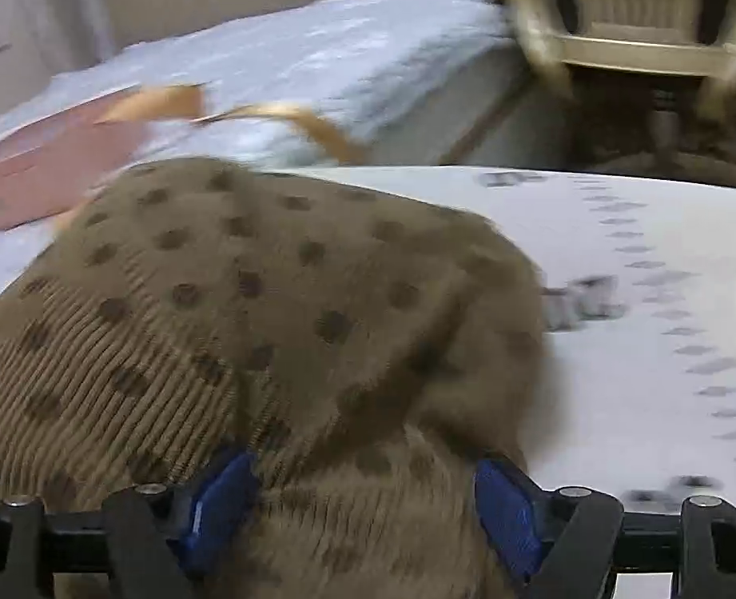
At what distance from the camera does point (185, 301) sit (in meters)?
0.169

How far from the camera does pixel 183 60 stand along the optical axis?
1158 mm

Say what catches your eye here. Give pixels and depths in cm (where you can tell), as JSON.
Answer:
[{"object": "grey cover", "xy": [319, 54]}, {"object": "pink box", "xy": [31, 174], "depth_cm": 48.1}]

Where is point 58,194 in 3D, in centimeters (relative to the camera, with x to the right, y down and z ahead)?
(-28.2, -9.8, 48.8)

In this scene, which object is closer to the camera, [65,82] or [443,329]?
[443,329]

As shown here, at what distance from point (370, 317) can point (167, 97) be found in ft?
1.593

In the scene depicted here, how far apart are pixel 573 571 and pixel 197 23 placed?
192.6cm

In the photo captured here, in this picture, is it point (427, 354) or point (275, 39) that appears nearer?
point (427, 354)

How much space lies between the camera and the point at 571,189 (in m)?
0.277

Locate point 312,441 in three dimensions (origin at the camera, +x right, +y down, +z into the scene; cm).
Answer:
(-1.4, 3.6, 14.9)

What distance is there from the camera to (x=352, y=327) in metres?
0.171

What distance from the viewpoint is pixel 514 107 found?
104.2 centimetres

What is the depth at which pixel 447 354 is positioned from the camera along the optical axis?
0.172 meters

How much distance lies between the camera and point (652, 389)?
7.16 inches

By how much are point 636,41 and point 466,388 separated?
91.7 cm

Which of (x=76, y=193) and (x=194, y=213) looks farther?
(x=76, y=193)

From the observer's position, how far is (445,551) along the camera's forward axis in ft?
0.387

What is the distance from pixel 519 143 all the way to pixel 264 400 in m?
1.040
